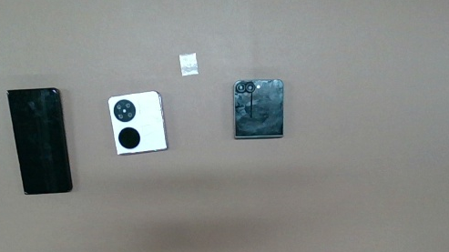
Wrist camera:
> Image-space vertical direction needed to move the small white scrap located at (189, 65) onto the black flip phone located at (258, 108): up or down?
down
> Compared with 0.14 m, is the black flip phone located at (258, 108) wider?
No.
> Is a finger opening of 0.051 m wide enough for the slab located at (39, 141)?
No.
